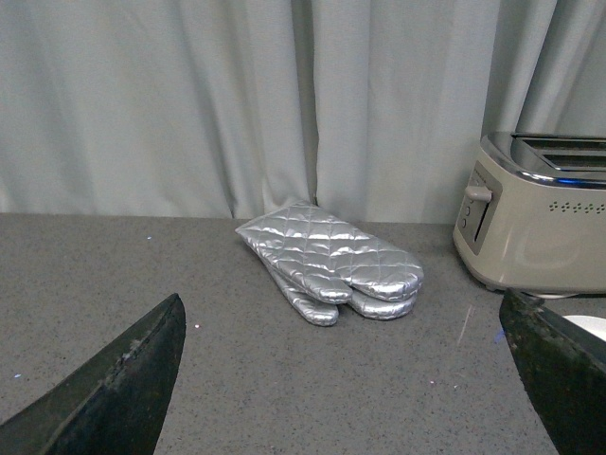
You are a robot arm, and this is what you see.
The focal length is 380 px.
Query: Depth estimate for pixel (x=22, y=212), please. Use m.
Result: 0.689 m
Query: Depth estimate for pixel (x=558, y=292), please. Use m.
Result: 0.519 m
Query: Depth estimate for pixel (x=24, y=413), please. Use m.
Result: 0.061 m
